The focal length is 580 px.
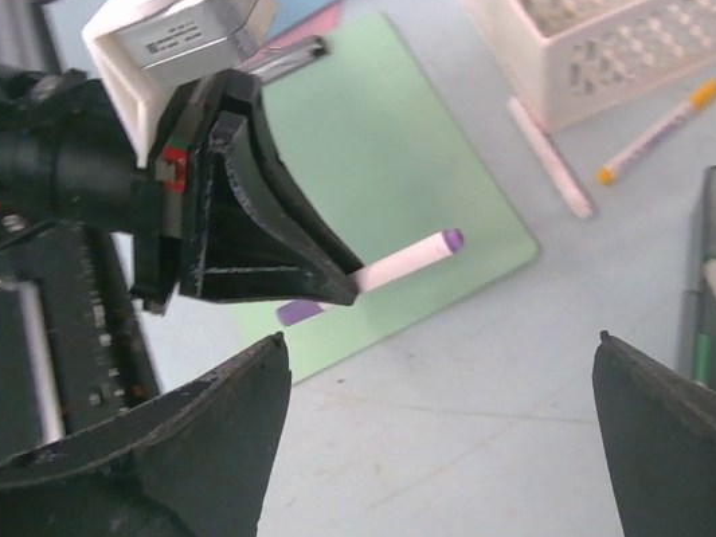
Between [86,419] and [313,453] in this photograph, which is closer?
[313,453]

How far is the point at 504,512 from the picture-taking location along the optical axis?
32.5 centimetres

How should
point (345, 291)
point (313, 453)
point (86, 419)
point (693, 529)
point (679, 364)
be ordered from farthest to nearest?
1. point (86, 419)
2. point (313, 453)
3. point (679, 364)
4. point (345, 291)
5. point (693, 529)

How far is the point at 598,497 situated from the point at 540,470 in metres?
0.036

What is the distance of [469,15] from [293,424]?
385 mm

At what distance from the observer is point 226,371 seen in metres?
0.118

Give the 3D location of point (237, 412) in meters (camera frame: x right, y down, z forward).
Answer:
(-0.023, 0.028, 0.114)

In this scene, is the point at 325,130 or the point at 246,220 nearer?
the point at 246,220

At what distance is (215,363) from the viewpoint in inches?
17.05

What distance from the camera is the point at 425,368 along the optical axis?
381 millimetres

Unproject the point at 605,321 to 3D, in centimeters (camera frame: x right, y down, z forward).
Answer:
(16.0, 3.4, 35.7)

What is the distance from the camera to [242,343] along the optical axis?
434 mm

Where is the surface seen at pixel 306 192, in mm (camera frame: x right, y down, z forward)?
(-39, -61, 479)

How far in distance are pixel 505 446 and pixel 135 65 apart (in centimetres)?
27.6

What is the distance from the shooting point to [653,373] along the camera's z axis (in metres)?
0.104

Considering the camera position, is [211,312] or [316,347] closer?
[316,347]

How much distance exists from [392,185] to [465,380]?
168mm

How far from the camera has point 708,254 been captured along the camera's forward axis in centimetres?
34.7

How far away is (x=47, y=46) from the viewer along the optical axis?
2.253 ft

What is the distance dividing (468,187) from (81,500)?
0.393 m

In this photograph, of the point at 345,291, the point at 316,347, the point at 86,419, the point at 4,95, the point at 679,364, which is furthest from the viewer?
the point at 86,419

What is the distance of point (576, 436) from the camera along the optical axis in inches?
13.03

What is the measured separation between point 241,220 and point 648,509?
0.213m
